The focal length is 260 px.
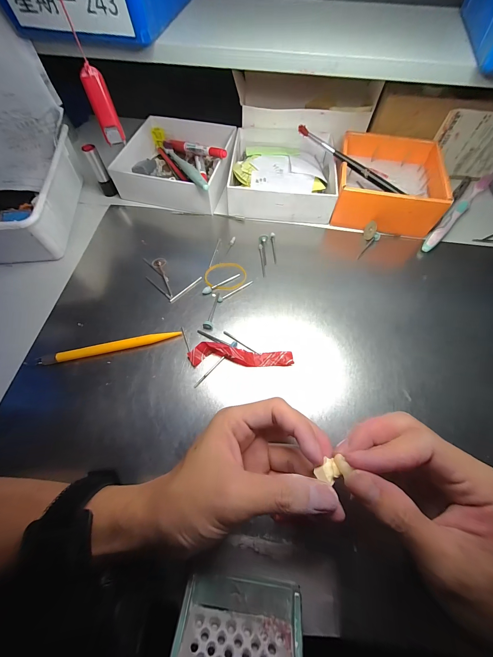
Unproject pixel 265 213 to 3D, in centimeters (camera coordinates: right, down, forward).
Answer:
(2.4, -14.6, 32.4)

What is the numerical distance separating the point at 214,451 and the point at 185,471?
0.020 metres

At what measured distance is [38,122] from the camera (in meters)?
0.307

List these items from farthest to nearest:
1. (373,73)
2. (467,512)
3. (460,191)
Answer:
(460,191)
(373,73)
(467,512)

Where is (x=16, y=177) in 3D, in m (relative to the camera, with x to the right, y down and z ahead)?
(-0.285, -0.188, 0.319)

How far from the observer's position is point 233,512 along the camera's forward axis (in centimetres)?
13.5

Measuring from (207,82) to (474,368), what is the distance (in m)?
0.683

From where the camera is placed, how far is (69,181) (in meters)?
0.323

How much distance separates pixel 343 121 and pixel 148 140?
0.277 meters

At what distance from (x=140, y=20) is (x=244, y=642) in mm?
465

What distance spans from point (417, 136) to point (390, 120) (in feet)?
0.139

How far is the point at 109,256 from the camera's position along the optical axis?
1.148 ft

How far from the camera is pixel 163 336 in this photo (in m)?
0.253

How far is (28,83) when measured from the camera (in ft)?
0.916

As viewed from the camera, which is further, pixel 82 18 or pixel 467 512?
pixel 82 18

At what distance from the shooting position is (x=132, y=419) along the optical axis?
0.225 m

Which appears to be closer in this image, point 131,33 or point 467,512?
point 467,512

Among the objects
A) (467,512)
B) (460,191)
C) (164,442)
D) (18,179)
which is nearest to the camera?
(467,512)

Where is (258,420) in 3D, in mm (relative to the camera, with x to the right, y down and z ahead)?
(8, 60, 169)

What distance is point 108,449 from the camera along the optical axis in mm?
215

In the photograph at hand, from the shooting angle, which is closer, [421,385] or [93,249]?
[93,249]

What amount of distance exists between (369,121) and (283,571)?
0.497 meters

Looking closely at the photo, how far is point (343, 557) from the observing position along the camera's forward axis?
0.184 meters
